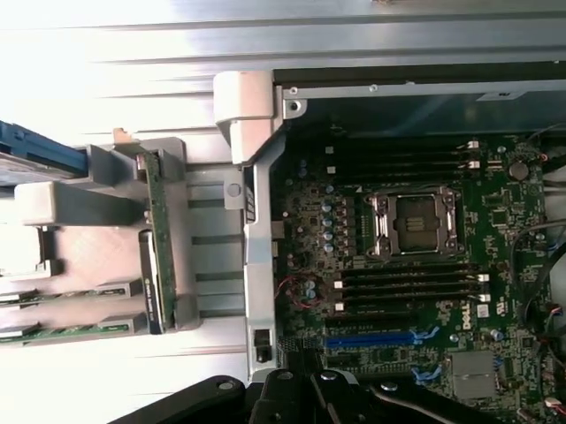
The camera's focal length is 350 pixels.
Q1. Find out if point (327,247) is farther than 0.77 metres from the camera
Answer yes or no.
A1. no

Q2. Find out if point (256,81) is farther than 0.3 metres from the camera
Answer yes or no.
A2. no

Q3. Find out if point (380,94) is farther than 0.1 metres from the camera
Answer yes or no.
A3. yes

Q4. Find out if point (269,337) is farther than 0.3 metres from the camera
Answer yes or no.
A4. no

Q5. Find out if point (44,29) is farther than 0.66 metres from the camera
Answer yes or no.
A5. no

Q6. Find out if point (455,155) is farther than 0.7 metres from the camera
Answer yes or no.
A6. no

